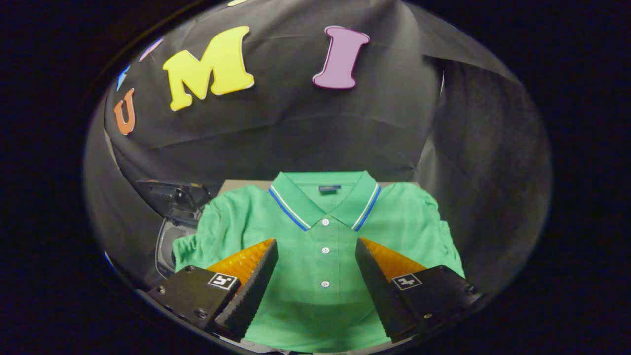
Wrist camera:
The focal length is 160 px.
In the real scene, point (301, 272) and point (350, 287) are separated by 5.4cm, point to point.
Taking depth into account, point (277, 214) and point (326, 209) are 6.2cm apart.
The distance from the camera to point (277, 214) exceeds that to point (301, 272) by 5.3cm.
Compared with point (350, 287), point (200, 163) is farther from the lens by 46.4cm.
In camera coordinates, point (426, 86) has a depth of 34.3cm.
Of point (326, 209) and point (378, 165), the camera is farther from point (378, 165).
